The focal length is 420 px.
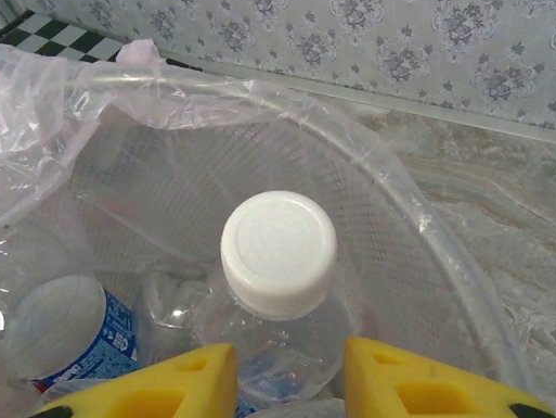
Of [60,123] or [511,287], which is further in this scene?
[511,287]

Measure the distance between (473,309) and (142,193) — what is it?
13.9cm

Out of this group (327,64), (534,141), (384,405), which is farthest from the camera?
(327,64)

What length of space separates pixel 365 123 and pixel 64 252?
389 millimetres

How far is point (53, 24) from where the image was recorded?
637mm

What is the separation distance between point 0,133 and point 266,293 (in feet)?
0.392

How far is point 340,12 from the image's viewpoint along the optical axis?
48.0 cm

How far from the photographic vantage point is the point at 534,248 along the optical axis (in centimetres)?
39.5

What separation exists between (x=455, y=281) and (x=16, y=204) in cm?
16.1

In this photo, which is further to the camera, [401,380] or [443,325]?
[443,325]

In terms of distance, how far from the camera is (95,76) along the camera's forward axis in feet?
0.509

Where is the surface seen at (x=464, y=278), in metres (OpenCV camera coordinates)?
(0.046, 0.017, 0.104)

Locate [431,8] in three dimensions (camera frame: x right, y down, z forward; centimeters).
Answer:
(16.0, -20.9, 43.2)

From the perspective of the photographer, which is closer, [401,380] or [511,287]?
[401,380]

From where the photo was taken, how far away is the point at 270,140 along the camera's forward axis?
0.146 metres

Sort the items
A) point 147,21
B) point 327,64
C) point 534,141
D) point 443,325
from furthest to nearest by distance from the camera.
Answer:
point 147,21, point 327,64, point 534,141, point 443,325

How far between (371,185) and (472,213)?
13.52 inches

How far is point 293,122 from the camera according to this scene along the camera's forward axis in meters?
0.138

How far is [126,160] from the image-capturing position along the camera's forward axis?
0.560ft

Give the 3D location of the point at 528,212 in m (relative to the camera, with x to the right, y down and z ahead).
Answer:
(0.250, 0.003, 0.416)

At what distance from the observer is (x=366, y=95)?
1.779 feet

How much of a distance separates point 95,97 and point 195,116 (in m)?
0.038

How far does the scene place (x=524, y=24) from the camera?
1.334 ft
